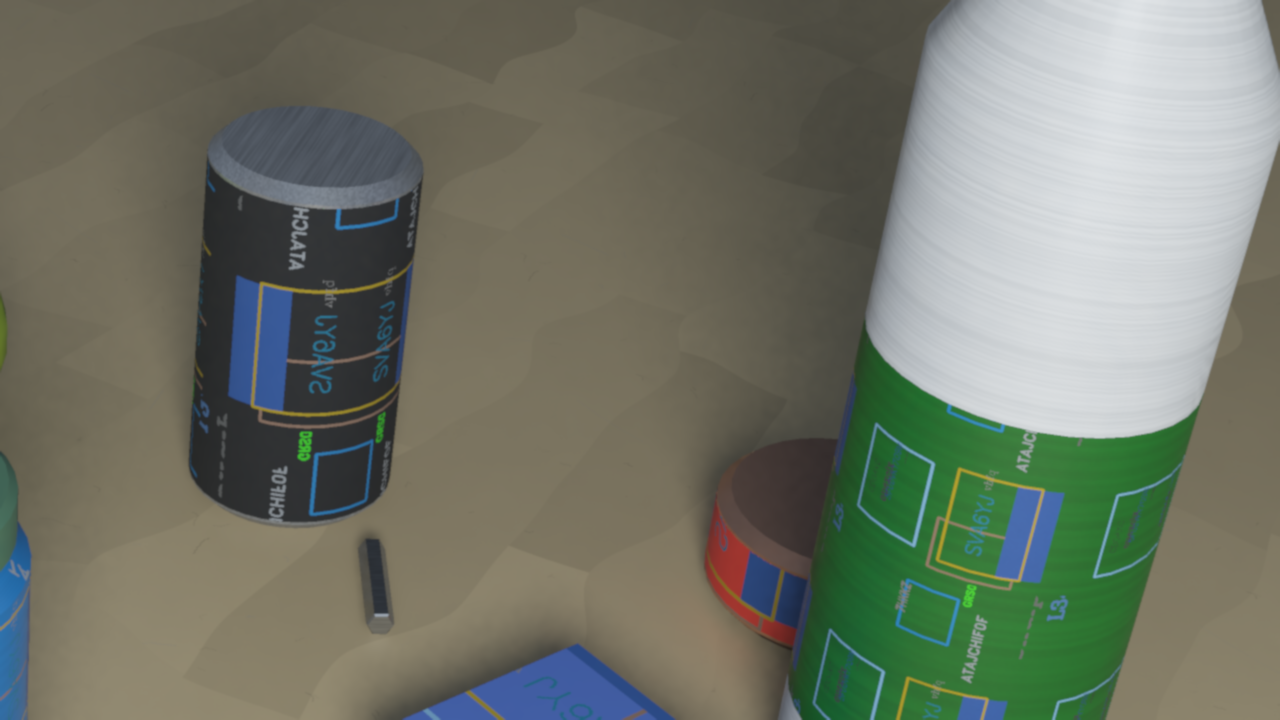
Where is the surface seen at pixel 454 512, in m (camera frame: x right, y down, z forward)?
(-0.061, 0.050, 0.792)

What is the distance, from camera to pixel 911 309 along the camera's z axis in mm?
586

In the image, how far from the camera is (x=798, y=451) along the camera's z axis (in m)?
0.79

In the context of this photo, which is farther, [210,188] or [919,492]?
[210,188]

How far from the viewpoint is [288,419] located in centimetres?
74.6

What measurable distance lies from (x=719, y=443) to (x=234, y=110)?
308 mm

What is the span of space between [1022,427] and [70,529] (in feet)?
1.06

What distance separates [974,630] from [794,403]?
0.940ft

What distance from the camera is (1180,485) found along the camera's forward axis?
0.88 metres

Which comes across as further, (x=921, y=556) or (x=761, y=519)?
(x=761, y=519)

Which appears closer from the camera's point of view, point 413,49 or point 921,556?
point 921,556

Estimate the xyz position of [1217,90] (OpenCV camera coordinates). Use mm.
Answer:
(131, -61, 545)

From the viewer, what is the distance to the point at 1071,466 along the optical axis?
583 mm

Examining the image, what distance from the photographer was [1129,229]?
551mm

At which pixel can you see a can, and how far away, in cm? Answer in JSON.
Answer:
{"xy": [302, 313], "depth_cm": 72.8}

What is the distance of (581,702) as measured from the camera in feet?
2.18

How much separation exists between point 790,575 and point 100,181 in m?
0.37

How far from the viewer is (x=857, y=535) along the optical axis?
24.39 inches
